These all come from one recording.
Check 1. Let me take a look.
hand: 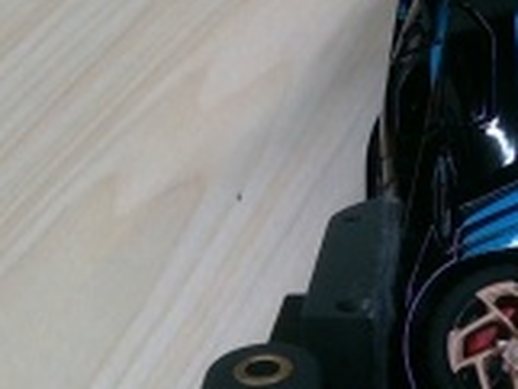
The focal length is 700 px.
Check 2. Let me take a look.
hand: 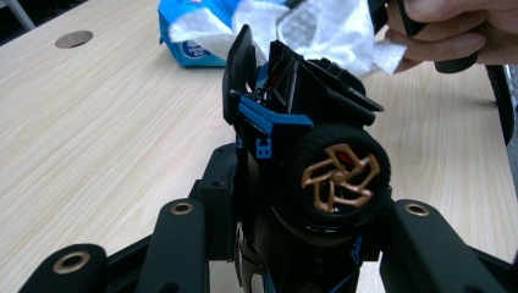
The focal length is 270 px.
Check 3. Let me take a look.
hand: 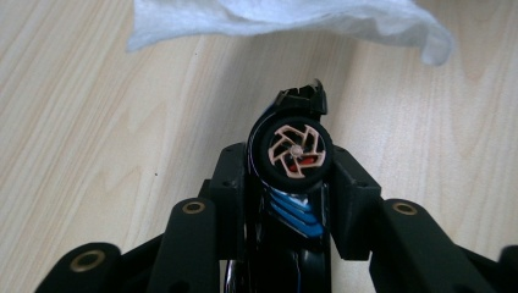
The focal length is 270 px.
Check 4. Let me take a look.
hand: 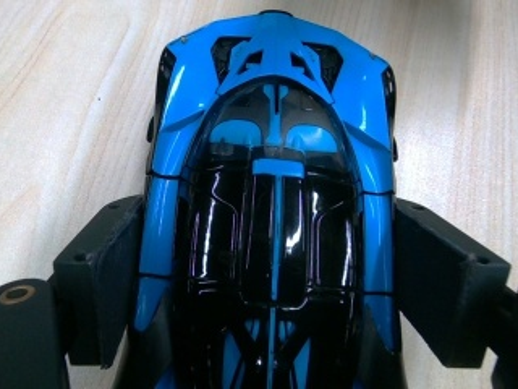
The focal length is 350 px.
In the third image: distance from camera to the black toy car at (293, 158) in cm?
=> Approx. 8.5 centimetres
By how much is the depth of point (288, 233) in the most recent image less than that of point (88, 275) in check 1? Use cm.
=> 10.2 centimetres
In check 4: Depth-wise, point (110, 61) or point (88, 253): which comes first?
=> Point (88, 253)
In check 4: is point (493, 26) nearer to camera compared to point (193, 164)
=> No
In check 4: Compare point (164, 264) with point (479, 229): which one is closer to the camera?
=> Point (164, 264)
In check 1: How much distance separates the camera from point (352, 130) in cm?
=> Approx. 17.7 centimetres
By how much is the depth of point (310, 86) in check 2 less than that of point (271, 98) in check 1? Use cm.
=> 12.0 centimetres
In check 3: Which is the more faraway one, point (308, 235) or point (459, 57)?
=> Point (459, 57)
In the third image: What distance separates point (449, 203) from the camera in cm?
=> Approx. 12.7 centimetres
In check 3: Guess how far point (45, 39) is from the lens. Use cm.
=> Approx. 18.8 centimetres
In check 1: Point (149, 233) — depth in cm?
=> Approx. 17.7 centimetres
